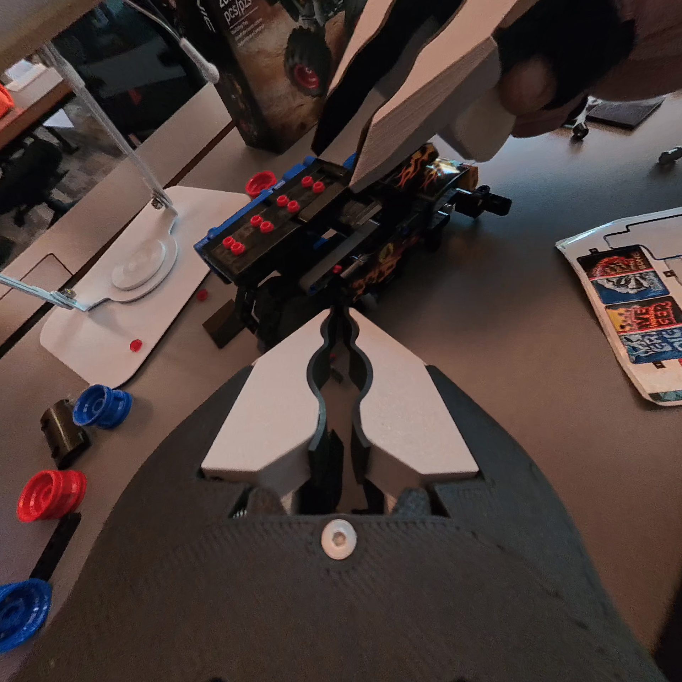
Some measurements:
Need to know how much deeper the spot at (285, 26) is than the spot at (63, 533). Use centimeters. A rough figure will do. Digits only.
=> 7
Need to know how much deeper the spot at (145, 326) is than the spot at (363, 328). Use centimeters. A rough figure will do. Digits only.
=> 14
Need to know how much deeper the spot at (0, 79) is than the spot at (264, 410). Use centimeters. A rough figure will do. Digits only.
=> 114
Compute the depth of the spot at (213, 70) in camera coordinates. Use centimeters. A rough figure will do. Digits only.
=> 19
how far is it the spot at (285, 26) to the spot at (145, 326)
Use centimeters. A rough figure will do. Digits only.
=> 29
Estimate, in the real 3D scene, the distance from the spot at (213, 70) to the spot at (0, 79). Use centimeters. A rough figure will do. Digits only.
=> 195
